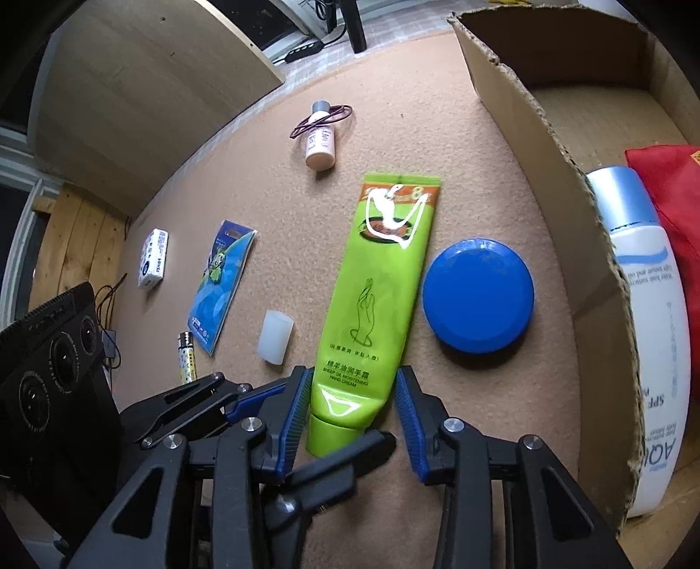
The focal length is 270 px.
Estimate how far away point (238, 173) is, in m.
0.243
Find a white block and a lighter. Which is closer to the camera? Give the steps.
White block: pixel (274, 335), depth ≈ 16.0 cm
Lighter: pixel (187, 357), depth ≈ 22.1 cm
Compare the depths: 16.0 < 22.1
Closer: white block
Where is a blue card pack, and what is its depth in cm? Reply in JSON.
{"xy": [220, 284], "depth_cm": 21.0}
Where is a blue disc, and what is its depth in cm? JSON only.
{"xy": [477, 295], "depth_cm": 10.4}
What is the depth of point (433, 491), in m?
0.108
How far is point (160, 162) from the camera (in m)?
0.360
